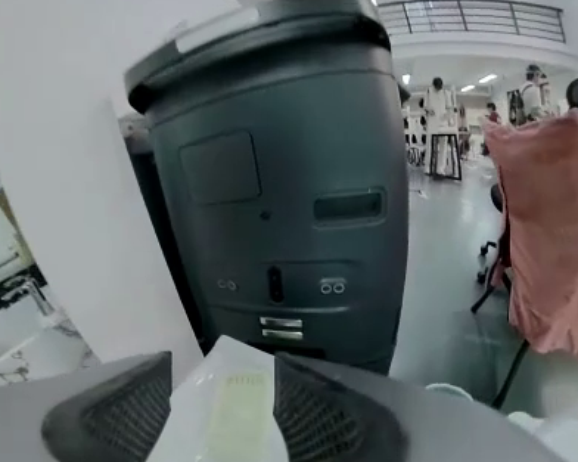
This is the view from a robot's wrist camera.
Which is the more faraway one, the point at [266, 166] or the point at [204, 278]? Reply in plain English.
Probably the point at [204, 278].
Determine whether the point at [361, 183] or the point at [254, 294] is closer to the camera. Reply in plain English.
Looks like the point at [361, 183].
Range to the point at [53, 136]? Reply in plain English.
228 millimetres.
If you stretched a string from the point at [204, 220] straight to the point at [266, 166], how long would it be? Reply in plain English.
My estimate is 172 millimetres.
What's the camera depth reading for the point at [204, 220]? Reply in plain English.
Close to 427 millimetres.
